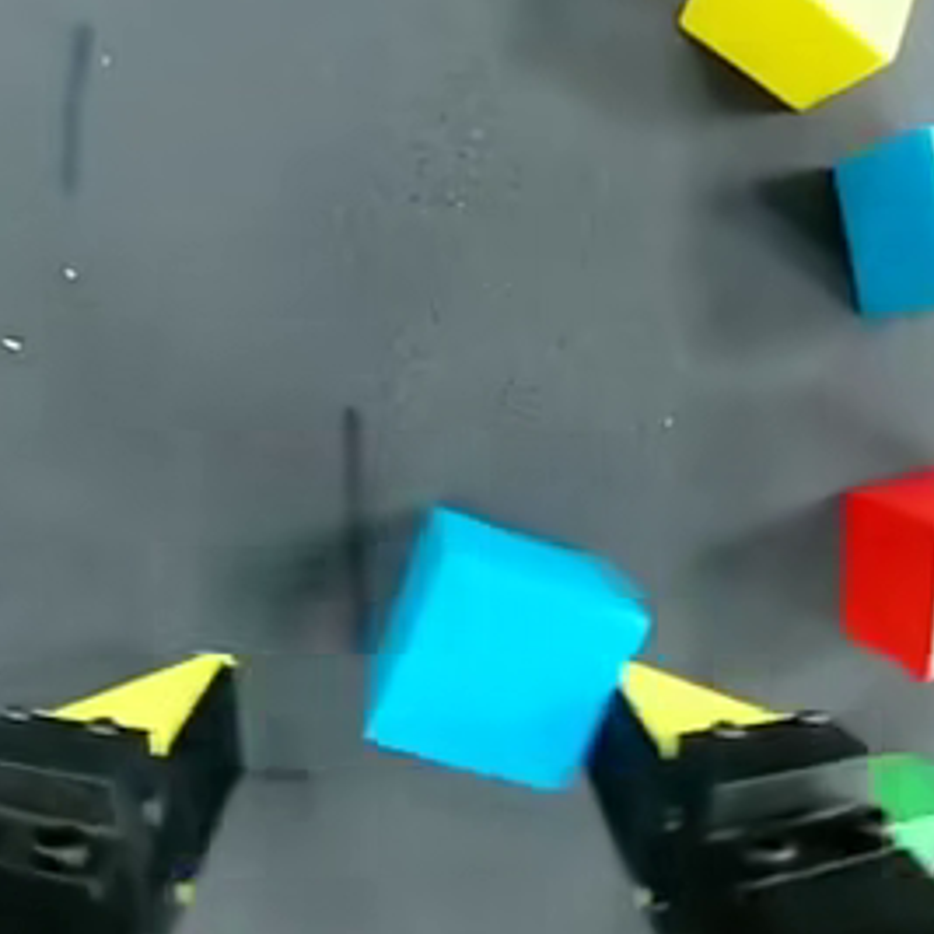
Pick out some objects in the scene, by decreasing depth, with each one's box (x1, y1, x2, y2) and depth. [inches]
- blue cube: [364, 507, 651, 791], 3.4 in
- yellow cube: [619, 661, 787, 759], 3.4 in

